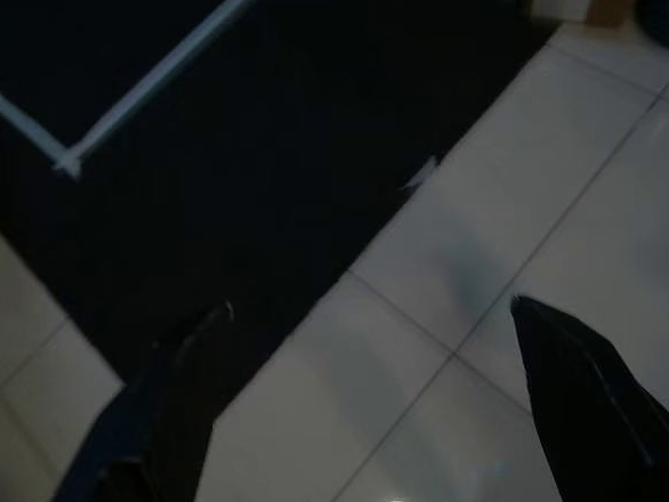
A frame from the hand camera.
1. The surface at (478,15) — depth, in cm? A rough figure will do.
91cm
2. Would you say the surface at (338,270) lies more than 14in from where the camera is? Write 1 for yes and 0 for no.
1
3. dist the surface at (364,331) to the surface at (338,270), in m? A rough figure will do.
0.11m
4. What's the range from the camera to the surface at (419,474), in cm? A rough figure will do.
66cm
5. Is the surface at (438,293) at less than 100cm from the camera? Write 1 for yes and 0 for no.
1
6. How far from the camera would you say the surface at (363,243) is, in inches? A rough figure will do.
31in
